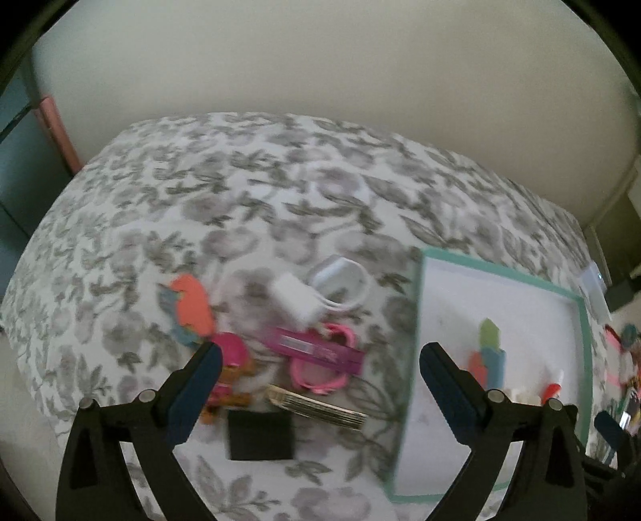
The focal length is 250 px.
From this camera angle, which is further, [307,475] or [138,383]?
[138,383]

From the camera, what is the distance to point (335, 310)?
208mm

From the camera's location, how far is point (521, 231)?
0.934 feet

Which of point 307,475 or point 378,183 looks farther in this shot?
point 378,183

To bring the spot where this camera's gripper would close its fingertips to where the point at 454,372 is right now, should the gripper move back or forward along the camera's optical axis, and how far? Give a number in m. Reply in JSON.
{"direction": "back", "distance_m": 0.050}

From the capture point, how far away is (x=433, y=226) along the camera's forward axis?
27.9 centimetres

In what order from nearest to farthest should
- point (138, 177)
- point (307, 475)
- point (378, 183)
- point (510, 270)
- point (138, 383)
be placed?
point (307, 475), point (138, 383), point (510, 270), point (378, 183), point (138, 177)

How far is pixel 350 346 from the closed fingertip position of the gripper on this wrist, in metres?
0.073

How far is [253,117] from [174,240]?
1.074ft

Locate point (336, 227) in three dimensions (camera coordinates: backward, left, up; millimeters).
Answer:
(-274, -19, 55)

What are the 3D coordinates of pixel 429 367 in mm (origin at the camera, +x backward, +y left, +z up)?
(-96, -49, -41)

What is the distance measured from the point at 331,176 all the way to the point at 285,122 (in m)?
0.204

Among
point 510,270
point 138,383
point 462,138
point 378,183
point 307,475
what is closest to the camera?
point 307,475

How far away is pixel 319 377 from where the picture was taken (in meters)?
0.197

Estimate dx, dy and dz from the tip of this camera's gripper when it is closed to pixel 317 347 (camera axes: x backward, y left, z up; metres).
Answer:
(-0.054, 0.001, -0.020)

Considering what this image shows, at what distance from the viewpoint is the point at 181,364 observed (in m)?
0.196

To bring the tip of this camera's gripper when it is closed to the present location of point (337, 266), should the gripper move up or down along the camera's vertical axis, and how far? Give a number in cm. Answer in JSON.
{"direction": "up", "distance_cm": 4.2}

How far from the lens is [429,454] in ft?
0.519

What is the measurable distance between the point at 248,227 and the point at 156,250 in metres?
0.125

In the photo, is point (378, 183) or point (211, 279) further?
point (378, 183)

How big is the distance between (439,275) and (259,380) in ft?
0.678

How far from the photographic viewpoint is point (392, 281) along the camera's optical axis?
24.3cm

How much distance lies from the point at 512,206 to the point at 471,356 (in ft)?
0.943

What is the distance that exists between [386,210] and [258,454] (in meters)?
0.287

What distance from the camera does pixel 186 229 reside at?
10.78 inches

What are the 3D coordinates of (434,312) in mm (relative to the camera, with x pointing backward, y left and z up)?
(-223, -114, -37)

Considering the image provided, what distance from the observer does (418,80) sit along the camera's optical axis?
311 mm
